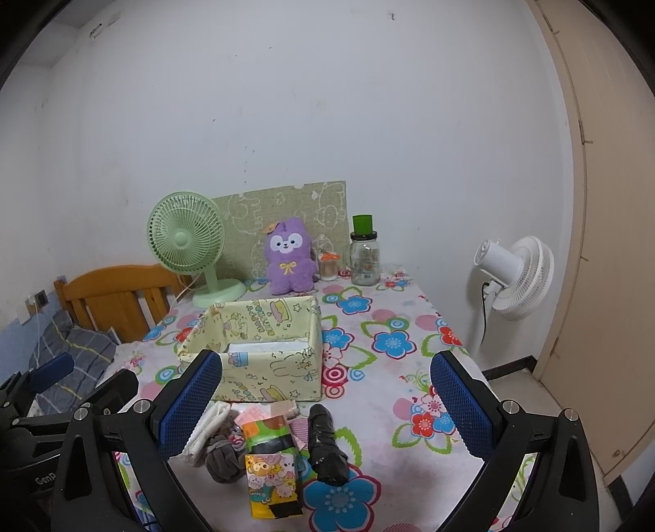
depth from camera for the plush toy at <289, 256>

From where the picture was taken, the plush toy at <289, 256> is about 67.4 cm away.

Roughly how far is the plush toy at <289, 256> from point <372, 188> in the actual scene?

The real-world distance between the plush toy at <289, 256> and point <372, 188> is approximately 32.6 cm.

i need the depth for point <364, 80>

The camera sees point <364, 80> at a depth of 58.6 cm.

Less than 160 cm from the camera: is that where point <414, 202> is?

yes

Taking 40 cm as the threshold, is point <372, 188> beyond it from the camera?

yes

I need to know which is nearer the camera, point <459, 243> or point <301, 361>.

The nearer to the camera, of point <459, 243> and point <301, 361>, is point <301, 361>.

